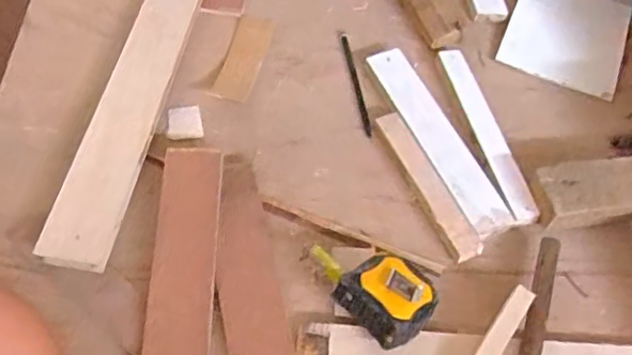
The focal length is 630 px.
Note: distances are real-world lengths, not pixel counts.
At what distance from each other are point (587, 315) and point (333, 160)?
1.012 ft

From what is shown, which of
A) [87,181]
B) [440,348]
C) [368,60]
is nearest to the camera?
[440,348]

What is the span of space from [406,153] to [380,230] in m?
0.106

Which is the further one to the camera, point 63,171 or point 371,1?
point 371,1

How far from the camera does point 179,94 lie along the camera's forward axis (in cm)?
74.1

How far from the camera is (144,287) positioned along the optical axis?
1.968 feet

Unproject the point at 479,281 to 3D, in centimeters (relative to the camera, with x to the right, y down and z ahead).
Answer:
(16.7, 10.7, 64.5)

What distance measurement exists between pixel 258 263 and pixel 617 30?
57.8 cm

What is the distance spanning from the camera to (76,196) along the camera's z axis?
25.15 inches

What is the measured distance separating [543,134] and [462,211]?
169 mm

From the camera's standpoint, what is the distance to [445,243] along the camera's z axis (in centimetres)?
65.5

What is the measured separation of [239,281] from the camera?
24.08 inches

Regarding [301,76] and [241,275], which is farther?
[301,76]

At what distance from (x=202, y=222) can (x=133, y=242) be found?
70mm

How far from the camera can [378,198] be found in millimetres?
688

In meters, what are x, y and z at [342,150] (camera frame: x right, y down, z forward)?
(0.030, -0.031, 0.714)

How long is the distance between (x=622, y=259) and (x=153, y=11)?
2.058 ft

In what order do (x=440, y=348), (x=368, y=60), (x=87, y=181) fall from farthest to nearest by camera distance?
1. (x=368, y=60)
2. (x=87, y=181)
3. (x=440, y=348)

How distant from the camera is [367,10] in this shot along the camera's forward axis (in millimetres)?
831

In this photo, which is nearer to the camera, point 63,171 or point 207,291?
point 207,291

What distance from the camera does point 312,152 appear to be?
0.709m

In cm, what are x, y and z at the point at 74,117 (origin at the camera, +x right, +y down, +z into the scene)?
(-27.2, -6.8, 71.0)

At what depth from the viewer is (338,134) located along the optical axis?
724mm
